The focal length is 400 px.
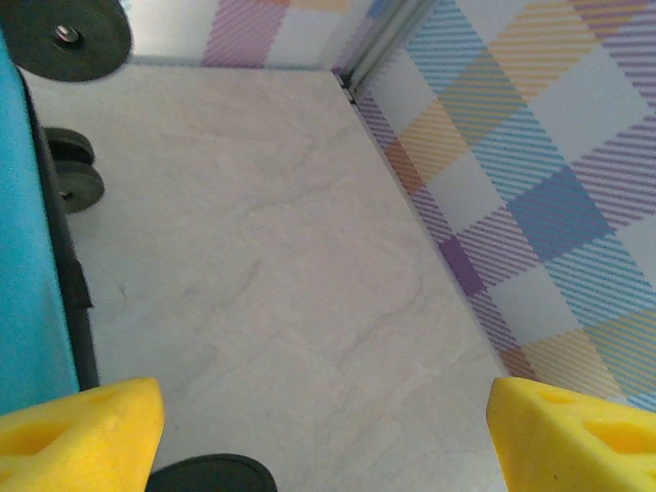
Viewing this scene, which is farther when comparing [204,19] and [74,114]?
[204,19]

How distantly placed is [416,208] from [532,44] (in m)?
0.257

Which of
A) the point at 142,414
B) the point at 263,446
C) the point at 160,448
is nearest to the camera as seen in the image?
the point at 142,414

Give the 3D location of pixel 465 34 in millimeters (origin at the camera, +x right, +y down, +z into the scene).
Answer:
(181, -268, 502)

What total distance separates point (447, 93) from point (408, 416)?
1.344 feet

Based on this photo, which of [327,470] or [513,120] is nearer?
[327,470]

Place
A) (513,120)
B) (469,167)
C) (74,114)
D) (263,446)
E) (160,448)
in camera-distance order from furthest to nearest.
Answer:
(469,167) > (513,120) > (74,114) > (263,446) > (160,448)

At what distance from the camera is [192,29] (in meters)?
0.428

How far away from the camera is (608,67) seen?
0.403 meters

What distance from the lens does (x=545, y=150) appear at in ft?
1.525

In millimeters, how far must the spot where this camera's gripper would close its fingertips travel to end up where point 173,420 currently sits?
248

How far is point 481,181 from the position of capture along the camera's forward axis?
53.4cm

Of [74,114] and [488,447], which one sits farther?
[488,447]

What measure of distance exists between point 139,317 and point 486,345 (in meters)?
0.399

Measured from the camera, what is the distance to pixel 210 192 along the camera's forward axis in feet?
1.299

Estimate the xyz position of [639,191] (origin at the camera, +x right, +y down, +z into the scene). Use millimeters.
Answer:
(325, -58, 407)

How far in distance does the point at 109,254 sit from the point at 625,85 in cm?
50.8

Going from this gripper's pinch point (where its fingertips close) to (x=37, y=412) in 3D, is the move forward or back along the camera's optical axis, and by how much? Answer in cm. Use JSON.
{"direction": "back", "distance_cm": 2.1}

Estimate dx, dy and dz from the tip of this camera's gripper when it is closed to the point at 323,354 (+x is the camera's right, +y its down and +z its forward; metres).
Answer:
(0.000, 0.066, 0.287)

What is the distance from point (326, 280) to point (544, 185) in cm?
28.7

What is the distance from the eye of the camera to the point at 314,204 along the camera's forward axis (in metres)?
0.456

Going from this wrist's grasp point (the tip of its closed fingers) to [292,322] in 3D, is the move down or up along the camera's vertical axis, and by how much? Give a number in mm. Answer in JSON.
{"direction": "down", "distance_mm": 35}

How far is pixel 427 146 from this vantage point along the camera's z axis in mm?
581

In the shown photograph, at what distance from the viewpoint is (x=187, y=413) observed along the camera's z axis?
0.302 meters

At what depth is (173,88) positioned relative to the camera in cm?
42.9

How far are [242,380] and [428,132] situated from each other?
42.8cm

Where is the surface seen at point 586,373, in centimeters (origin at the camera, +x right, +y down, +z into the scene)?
(32.5, 15.5, 48.8)
